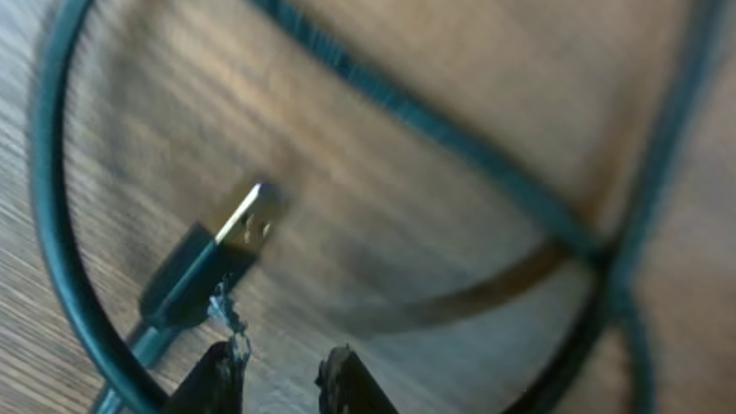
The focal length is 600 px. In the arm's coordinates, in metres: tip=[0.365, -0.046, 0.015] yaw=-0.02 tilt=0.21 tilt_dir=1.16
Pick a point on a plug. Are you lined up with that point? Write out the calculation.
Plug: at (212, 257)
Going straight down, the gripper lands at: (275, 293)
Gap right in the image ~ -0.012 m
Gap up in the image ~ 0.009 m
Image right, in the arm's axes = (cos(yaw), sin(yaw)) = (cos(-0.02), sin(-0.02)) = (1.000, -0.020)
Image up, in the arm's axes = (-sin(yaw), cos(yaw)) = (0.020, 1.000)
Move = gap right * image right + gap up * image up = -0.012 * (1.000, -0.020) + 0.009 * (0.020, 1.000) = (-0.012, 0.009) m
Target = tip + move = (0.365, -0.046) + (-0.012, 0.009) = (0.353, -0.037) m
Length of the move = sqrt((-0.012)**2 + 0.009**2) = 0.015 m
Lined up (within 0.02 m)? 0.015 < 0.02, so yes
